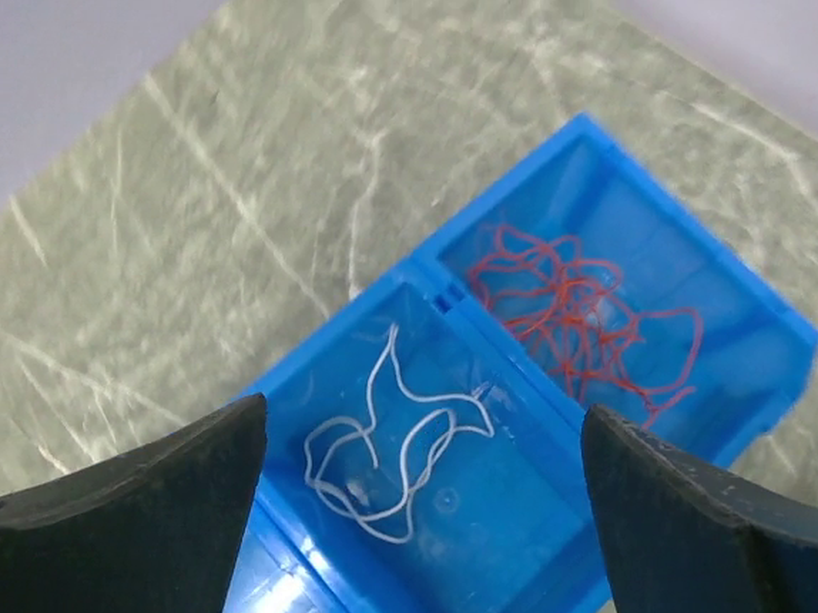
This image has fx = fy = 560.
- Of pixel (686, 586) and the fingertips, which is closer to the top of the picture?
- The fingertips
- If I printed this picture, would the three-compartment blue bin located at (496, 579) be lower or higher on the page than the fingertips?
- Lower
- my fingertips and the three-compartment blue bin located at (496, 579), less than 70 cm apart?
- Yes
